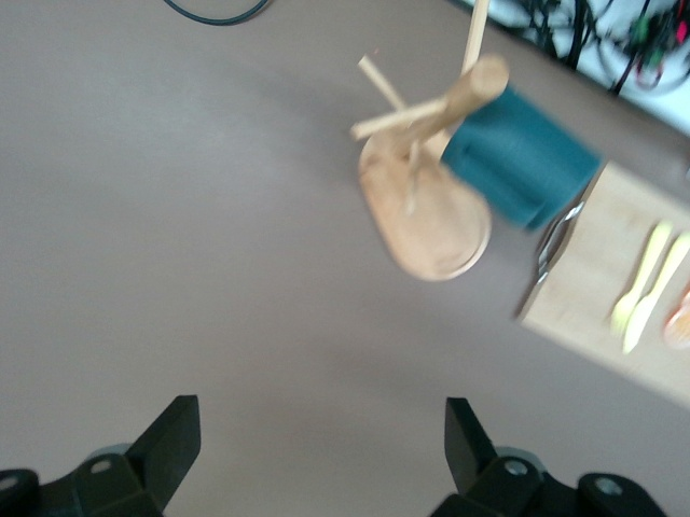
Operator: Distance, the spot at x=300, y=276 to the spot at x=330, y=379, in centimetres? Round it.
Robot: 15
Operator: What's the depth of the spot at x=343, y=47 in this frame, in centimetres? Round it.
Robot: 52
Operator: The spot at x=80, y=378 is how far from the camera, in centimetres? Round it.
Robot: 54
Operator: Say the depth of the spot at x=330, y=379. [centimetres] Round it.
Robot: 57
